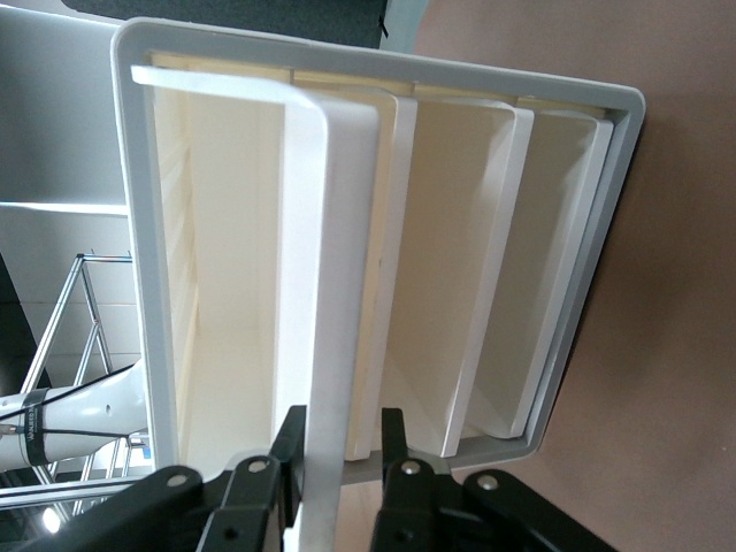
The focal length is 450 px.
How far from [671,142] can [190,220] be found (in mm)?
326

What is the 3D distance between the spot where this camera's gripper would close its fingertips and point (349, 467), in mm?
175

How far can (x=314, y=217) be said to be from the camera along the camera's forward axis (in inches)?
4.55

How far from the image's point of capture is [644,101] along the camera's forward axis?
270 millimetres

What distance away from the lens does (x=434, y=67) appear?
0.737 ft

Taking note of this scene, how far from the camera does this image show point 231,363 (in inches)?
16.38

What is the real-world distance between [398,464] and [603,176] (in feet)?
0.818

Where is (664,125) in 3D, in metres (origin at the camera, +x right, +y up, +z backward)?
(0.175, 0.093, -0.264)

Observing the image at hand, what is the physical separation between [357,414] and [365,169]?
0.230m

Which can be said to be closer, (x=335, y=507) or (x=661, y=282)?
(x=335, y=507)

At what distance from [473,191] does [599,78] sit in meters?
0.124

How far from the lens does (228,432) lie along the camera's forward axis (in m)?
0.342

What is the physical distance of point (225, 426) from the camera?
0.346m

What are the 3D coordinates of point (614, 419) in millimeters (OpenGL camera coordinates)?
(161, -92, -293)

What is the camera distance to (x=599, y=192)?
11.47 inches

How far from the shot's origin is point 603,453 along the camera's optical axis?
0.302 m

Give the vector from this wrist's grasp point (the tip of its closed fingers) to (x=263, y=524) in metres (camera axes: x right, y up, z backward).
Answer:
(-0.011, 0.013, 0.075)

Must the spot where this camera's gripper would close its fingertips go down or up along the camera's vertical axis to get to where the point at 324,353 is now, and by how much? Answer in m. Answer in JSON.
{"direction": "up", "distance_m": 0.043}

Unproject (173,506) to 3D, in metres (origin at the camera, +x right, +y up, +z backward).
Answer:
(-0.046, -0.052, -0.103)

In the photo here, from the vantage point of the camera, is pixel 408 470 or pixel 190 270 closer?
pixel 408 470

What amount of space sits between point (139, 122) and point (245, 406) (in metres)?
0.248

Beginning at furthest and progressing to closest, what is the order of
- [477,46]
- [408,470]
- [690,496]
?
[477,46], [690,496], [408,470]

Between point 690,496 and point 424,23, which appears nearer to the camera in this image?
point 690,496

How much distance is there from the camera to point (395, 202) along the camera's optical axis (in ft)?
0.827

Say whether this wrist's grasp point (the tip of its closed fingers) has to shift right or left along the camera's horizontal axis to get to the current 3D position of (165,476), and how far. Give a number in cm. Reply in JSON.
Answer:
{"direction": "left", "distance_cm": 4.1}

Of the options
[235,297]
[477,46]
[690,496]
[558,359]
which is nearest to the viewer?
[690,496]

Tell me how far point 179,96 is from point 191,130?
49 millimetres
